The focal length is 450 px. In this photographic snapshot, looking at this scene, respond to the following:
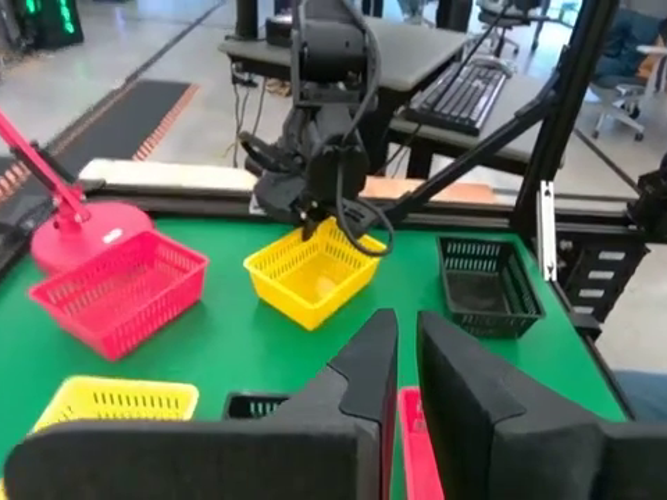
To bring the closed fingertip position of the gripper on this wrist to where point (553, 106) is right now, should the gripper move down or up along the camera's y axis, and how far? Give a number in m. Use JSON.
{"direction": "up", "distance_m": 0.216}

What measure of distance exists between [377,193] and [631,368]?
4.528ft

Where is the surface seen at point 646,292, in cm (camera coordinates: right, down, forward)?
(140.0, 18.9, 190.6)

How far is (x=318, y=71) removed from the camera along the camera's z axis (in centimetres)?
42.5

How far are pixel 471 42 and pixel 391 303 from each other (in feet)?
3.438

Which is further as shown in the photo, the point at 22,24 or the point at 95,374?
the point at 22,24

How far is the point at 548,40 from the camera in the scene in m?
4.131

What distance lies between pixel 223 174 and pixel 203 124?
2270 mm

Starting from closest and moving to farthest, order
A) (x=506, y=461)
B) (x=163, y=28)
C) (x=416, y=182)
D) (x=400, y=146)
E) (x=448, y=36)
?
1. (x=506, y=461)
2. (x=416, y=182)
3. (x=400, y=146)
4. (x=448, y=36)
5. (x=163, y=28)

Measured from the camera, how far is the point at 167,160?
248.2 centimetres

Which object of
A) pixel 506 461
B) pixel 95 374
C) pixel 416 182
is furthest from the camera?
pixel 416 182

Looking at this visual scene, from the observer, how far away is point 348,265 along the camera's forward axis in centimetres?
60.1

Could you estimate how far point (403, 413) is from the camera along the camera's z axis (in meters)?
0.391

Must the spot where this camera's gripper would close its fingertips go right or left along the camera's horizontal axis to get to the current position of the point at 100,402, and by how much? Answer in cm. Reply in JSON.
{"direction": "left", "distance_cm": 21.9}

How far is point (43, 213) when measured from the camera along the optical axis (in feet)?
2.040

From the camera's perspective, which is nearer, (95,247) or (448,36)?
(95,247)

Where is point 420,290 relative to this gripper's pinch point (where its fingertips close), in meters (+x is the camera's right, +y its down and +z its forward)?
(0.098, 0.034, 0.481)

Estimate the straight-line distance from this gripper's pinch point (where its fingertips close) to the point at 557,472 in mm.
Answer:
69

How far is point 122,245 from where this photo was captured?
55.3 centimetres

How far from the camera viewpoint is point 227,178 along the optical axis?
2.561 feet

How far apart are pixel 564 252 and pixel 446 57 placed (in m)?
0.573

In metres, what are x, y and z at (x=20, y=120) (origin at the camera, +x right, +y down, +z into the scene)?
(-1.828, -0.760, 2.744)

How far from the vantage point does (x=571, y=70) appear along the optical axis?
565 millimetres

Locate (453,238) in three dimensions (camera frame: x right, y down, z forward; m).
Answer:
(0.164, -0.016, 0.606)

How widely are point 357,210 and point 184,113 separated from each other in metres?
2.808

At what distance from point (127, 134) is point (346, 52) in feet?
8.607

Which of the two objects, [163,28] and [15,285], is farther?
[163,28]
